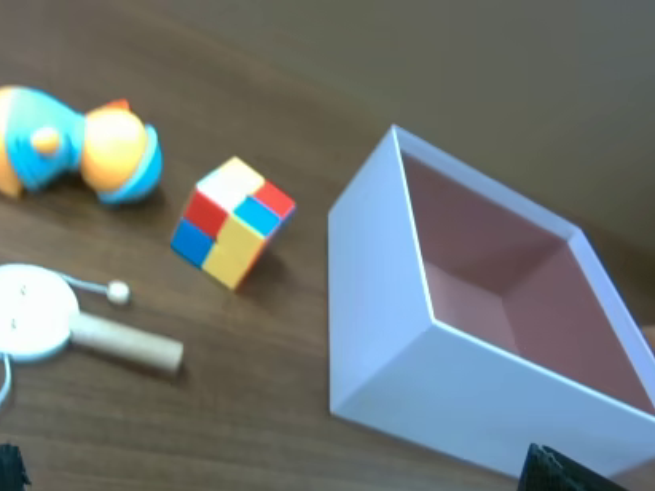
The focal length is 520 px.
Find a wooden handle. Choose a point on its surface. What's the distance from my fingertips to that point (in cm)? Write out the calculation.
Where the fingertips would meet: at (268, 471), depth ≈ 9.5 cm
Wooden handle: at (104, 335), depth ≈ 24.7 cm
Forward = object depth - fingertip depth = 24.7 - 9.5 = 15.2 cm
Right of the fingertips ≈ -8.0 cm
Down from the fingertips ≈ -1.1 cm
Straight-line distance = sqrt(forward^2 + right^2 + down^2) = sqrt(15.2^2 + (-8.0)^2 + (-1.1)^2) = 17.2 cm
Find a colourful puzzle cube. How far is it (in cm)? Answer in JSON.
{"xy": [238, 209], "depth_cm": 29.7}
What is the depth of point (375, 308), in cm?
29.7
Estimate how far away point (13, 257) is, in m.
0.27
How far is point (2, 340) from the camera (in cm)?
22.9
